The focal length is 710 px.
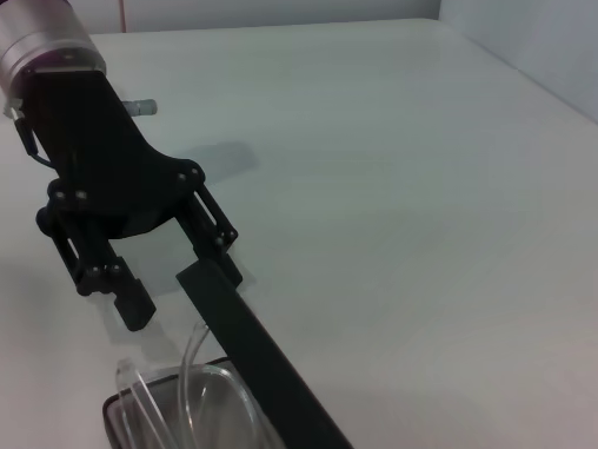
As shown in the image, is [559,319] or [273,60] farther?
[273,60]

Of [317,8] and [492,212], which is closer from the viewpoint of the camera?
[492,212]

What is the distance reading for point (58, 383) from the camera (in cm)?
34.9

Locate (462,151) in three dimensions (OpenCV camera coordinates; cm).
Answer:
(12.9, -5.8, 56.3)

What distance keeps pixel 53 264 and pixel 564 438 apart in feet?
0.95

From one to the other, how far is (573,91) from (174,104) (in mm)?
348

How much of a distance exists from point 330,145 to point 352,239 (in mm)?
126

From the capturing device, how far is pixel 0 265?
0.42 meters

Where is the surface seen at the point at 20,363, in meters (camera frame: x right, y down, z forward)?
(-0.138, 0.069, 0.358)

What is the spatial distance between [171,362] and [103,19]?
521 millimetres

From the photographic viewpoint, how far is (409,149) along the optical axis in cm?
56.3

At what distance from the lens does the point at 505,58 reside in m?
0.71

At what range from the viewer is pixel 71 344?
0.37 metres

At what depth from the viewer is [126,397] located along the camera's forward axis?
1.125ft

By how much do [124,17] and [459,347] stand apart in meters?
0.56

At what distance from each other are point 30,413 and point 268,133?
0.30 m

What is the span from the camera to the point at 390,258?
446mm

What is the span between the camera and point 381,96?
2.121 ft

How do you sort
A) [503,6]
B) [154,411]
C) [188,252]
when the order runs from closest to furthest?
[154,411]
[188,252]
[503,6]

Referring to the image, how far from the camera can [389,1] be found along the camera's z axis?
84.3cm

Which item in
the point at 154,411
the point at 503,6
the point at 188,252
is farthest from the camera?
the point at 503,6

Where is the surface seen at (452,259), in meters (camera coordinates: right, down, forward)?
(0.097, 0.022, 0.449)

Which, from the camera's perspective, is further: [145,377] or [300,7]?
[300,7]
